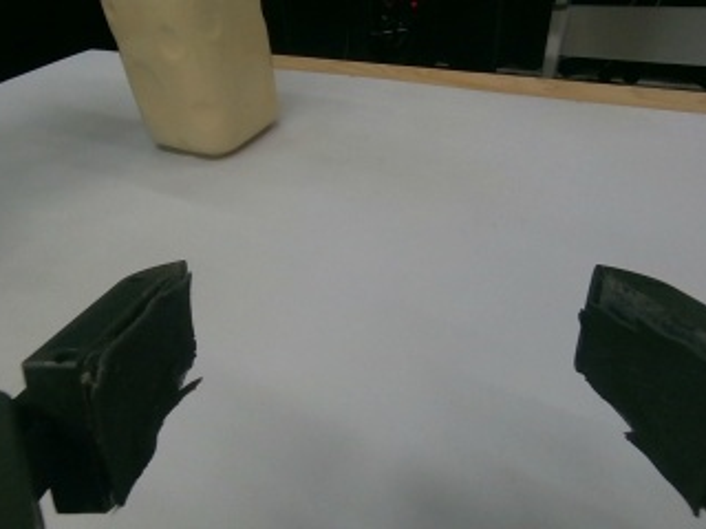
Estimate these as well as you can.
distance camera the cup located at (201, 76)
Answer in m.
0.302

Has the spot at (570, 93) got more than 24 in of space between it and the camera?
No

